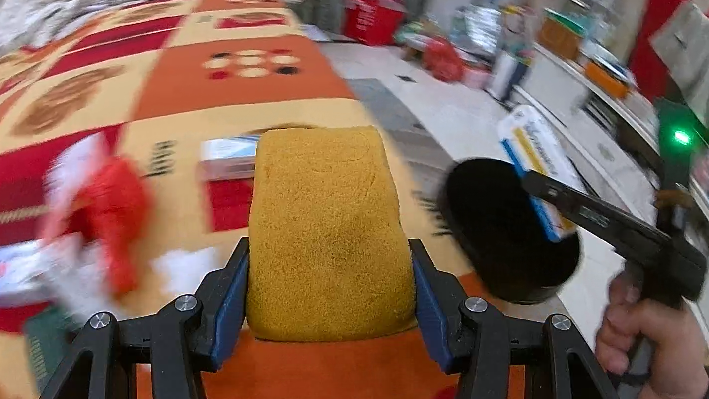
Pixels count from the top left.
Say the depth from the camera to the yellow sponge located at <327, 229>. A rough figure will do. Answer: Around 11 centimetres.
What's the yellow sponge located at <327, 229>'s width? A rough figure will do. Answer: My estimate is 6 centimetres.
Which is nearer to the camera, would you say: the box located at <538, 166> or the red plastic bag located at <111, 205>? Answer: The nearer one is the red plastic bag.
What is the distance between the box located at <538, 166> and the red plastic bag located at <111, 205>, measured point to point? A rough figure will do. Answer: About 34 centimetres apart.
